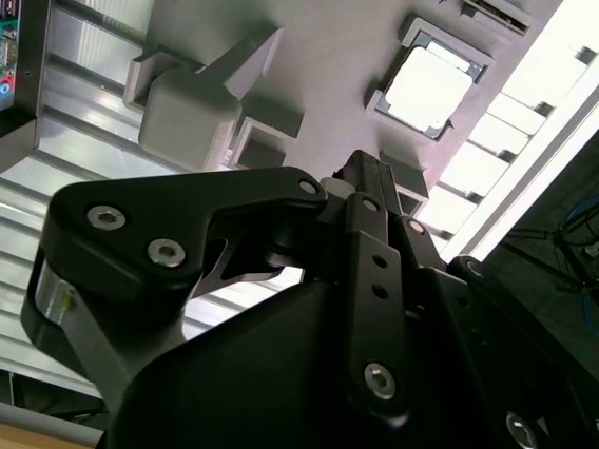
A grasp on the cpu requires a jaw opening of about 4.3 cm.
